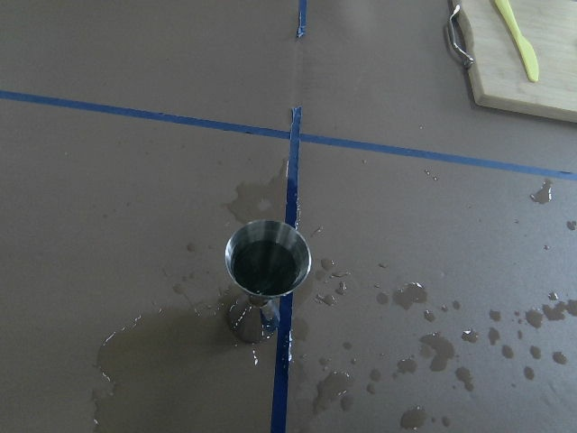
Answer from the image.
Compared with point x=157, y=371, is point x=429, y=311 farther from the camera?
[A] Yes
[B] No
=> [A]
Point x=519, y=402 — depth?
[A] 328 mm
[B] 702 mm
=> [A]
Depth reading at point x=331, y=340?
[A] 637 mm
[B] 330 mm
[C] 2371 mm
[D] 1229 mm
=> [B]
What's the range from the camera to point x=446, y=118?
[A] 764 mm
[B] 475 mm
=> [B]
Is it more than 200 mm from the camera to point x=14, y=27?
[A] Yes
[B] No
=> [A]
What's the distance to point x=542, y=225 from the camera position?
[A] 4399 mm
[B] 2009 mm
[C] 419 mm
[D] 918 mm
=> [C]
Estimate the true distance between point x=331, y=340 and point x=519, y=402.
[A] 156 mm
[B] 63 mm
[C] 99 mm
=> [A]
